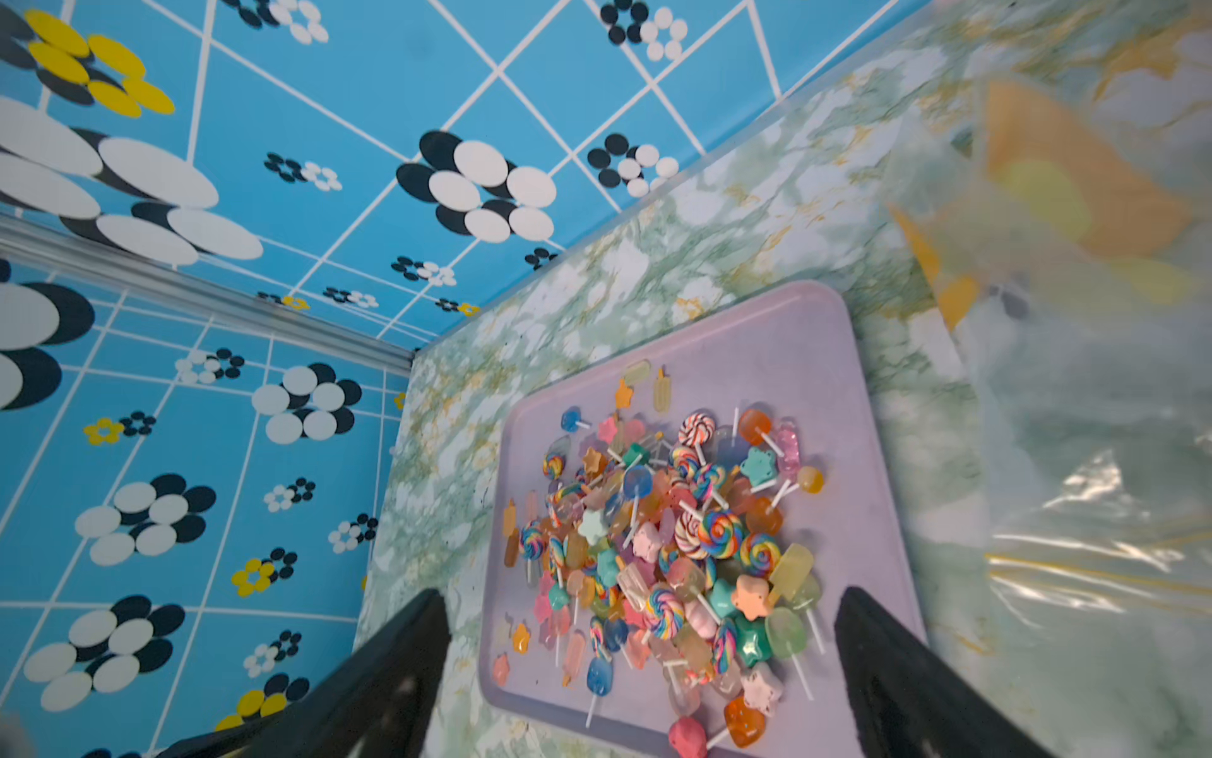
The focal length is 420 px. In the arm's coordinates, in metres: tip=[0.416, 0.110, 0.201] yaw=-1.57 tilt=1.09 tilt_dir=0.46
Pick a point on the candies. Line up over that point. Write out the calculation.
Candies: pixel (689, 545)
Spot straight below the gripper: (859, 603)
Offset right in the image ≈ -0.082 m
Offset up in the image ≈ 0.029 m
Image right, in the arm's axes = (cos(yaw), sin(yaw)) = (cos(-1.57), sin(-1.57)) = (0.001, -1.000)
Image up, in the arm's axes = (-sin(yaw), cos(yaw)) = (1.000, 0.001)
Move = offset right × image right + offset up × image up = -0.082 × (0.001, -1.000) + 0.029 × (1.000, 0.001) = (0.029, 0.082) m
Goal = tip + move = (0.416, 0.110) + (0.029, 0.082) = (0.445, 0.192) m
Distance to move = √(0.029² + 0.082²) = 0.087 m
Lined up already (within 0.02 m)? 0.087 ≥ 0.02, so no
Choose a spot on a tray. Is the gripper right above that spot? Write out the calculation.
Tray: pixel (788, 347)
Spot straight below the gripper: (859, 603)
Offset right in the image ≈ -0.012 m
Offset up in the image ≈ 0.145 m
Image right, in the arm's axes = (cos(yaw), sin(yaw)) = (cos(-1.57), sin(-1.57)) = (0.001, -1.000)
Image up, in the arm's axes = (-sin(yaw), cos(yaw)) = (1.000, 0.001)
Move = offset right × image right + offset up × image up = -0.012 × (0.001, -1.000) + 0.145 × (1.000, 0.001) = (0.145, 0.012) m
Goal = tip + move = (0.416, 0.110) + (0.145, 0.012) = (0.561, 0.122) m
Distance to move = √(0.145² + 0.012²) = 0.145 m
Lined up (within 0.02 m)? 0.145 ≥ 0.02, so no
